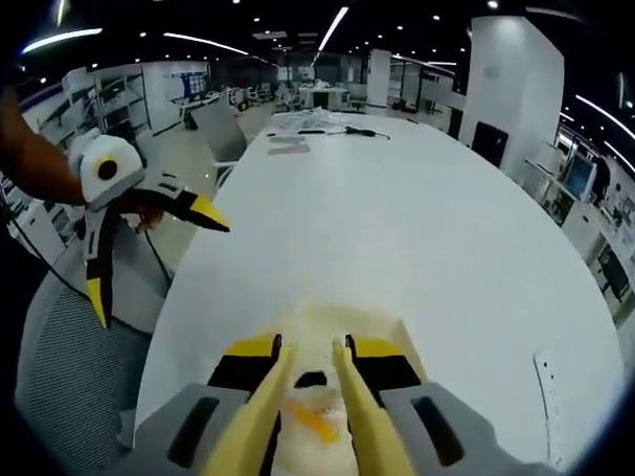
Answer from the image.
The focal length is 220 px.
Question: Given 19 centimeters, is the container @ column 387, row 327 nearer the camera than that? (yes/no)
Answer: No.

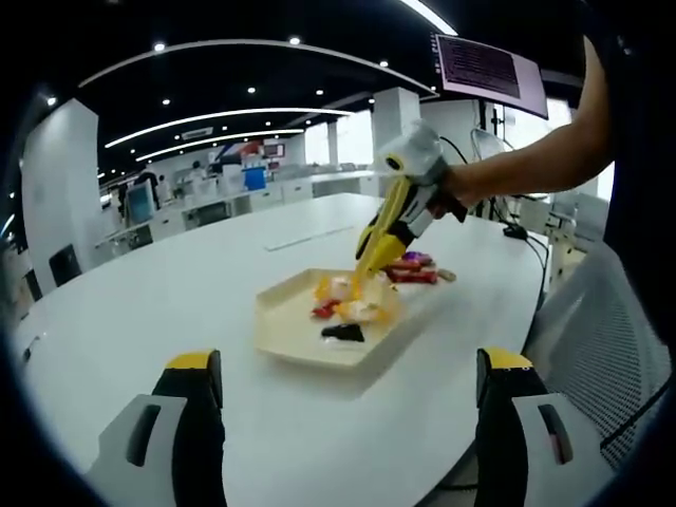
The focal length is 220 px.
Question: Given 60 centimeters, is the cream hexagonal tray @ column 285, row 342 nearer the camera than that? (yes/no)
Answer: Yes.

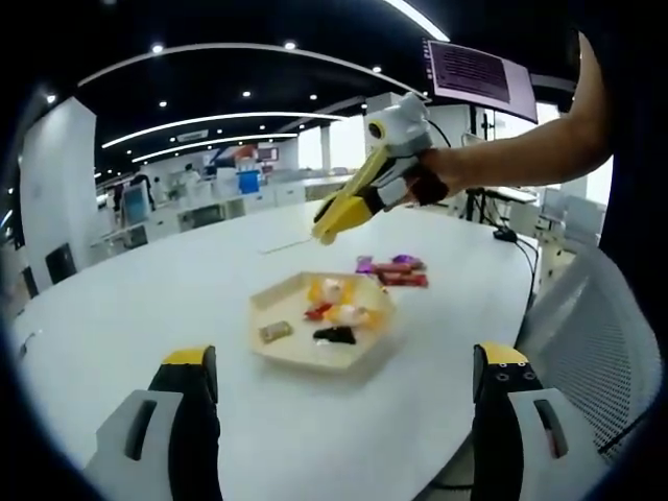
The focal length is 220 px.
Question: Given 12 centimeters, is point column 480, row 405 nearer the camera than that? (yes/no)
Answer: Yes.

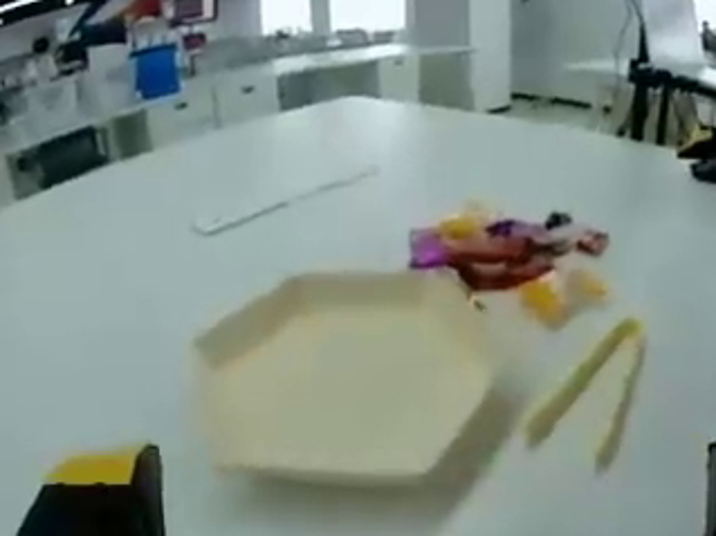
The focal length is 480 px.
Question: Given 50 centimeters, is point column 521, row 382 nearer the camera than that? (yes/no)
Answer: Yes.

